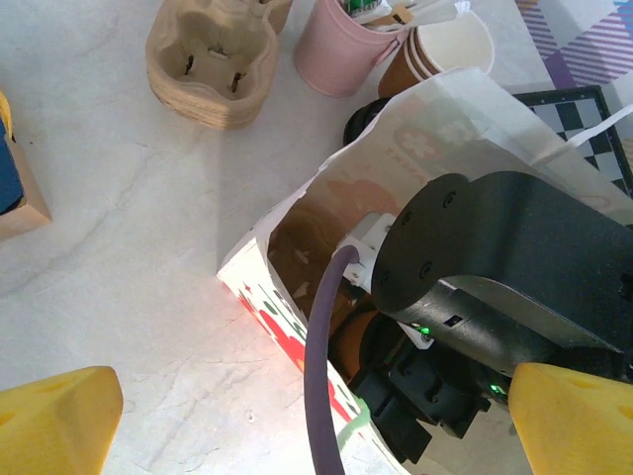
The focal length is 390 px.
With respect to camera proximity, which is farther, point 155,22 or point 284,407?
point 284,407

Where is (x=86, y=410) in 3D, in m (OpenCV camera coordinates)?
(-0.047, 0.036, 0.080)

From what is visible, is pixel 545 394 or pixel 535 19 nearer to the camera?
pixel 545 394

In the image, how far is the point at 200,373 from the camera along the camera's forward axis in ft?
1.18

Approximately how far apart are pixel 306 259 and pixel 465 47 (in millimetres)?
265

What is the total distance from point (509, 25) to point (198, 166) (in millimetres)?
523

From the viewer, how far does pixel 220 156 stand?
403 millimetres

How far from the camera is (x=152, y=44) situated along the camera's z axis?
1.047 feet

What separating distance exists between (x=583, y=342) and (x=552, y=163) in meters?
0.10

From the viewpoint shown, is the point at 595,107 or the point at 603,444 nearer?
the point at 603,444

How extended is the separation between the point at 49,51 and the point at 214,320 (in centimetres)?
30.3

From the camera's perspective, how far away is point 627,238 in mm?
118

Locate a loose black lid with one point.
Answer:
(364, 117)

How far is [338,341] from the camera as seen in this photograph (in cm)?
37.1

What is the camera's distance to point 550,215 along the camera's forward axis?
0.363 feet

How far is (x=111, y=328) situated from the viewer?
0.34 metres

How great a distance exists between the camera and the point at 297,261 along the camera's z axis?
407 millimetres

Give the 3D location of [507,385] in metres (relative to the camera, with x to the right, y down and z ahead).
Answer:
(0.093, 0.069, 0.182)
